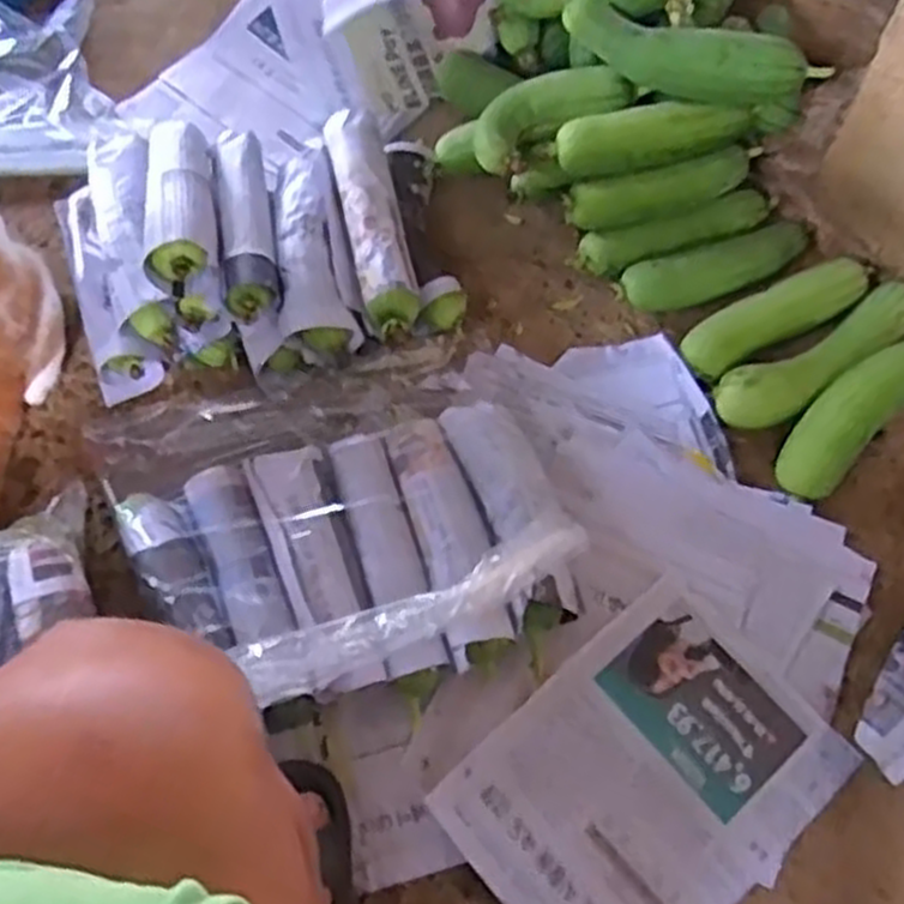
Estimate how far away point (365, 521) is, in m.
0.726
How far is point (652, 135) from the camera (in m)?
0.819
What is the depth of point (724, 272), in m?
0.874
